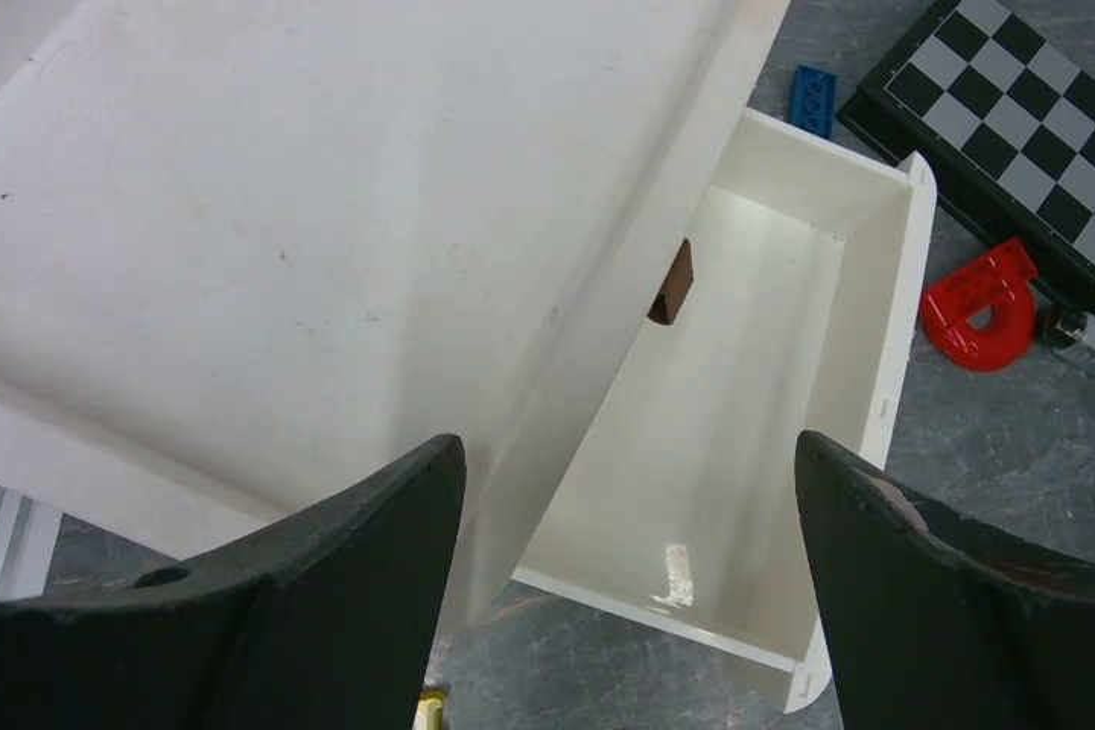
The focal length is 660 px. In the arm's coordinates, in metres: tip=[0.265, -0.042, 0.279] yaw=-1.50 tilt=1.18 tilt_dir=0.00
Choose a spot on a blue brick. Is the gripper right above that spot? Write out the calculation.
Blue brick: at (815, 82)
Where the gripper would land: (573, 512)
Gap right in the picture ≈ 0.184 m
Gap up in the picture ≈ 0.326 m
Picture right, in the arm's axes = (cos(yaw), sin(yaw)) = (cos(-1.50), sin(-1.50)) = (0.071, -0.997)
Picture up, in the arm's axes = (-sin(yaw), cos(yaw)) = (0.997, 0.071)
Move = gap right · picture right + gap up · picture up = 0.184 · (0.071, -0.997) + 0.326 · (0.997, 0.071) = (0.338, -0.160) m
Target = tip + move = (0.265, -0.042) + (0.338, -0.160) = (0.603, -0.202) m
Length of the move = √(0.338² + (-0.160)²) = 0.374 m
Lined up (within 0.02 m)? 0.374 ≥ 0.02, so no
